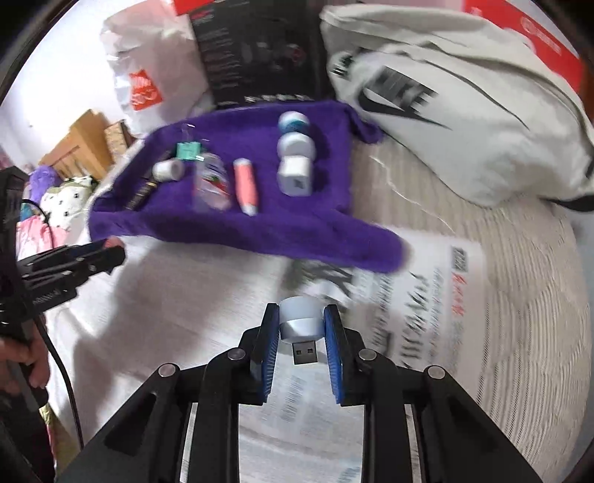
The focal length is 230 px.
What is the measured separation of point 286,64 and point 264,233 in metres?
0.31

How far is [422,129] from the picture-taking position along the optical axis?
194 millimetres

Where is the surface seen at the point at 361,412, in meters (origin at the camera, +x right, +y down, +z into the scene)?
(0.039, 0.105, 0.120)

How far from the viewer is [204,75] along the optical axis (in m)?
0.31

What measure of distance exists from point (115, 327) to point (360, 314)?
236 millimetres

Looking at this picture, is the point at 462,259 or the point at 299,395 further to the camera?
the point at 462,259

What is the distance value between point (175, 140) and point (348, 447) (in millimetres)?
446

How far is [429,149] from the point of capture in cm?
20.4

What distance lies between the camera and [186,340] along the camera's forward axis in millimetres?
161

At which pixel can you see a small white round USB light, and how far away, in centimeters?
[300, 320], 10.7 centimeters

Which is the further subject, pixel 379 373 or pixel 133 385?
pixel 133 385

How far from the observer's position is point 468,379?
11.6cm

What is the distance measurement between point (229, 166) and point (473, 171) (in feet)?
0.91

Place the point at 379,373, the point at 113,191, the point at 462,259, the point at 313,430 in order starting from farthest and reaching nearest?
the point at 113,191 → the point at 462,259 → the point at 313,430 → the point at 379,373

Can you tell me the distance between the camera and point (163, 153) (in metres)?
0.30

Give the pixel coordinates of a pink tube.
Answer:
(246, 186)

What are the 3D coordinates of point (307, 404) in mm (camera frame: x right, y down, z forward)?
(4, 101, 128)

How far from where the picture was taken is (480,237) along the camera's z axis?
0.18 m

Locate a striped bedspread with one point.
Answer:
(527, 297)

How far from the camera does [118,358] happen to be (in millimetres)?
147
